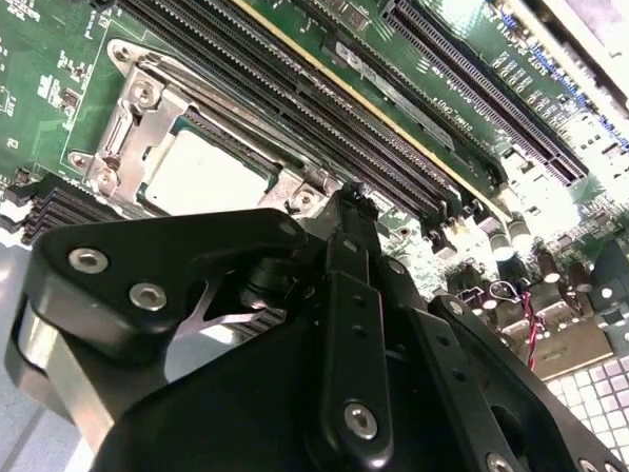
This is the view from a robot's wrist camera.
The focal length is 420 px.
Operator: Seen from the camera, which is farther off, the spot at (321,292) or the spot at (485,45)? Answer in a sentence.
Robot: I think the spot at (485,45).
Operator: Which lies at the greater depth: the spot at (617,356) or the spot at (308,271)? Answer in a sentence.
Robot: That would be the spot at (617,356).
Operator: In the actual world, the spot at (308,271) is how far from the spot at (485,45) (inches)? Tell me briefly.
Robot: About 3.4 inches.
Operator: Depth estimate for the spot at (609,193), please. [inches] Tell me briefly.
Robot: About 6.2 inches.
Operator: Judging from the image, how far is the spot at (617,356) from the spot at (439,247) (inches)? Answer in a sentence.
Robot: I get 3.3 inches.
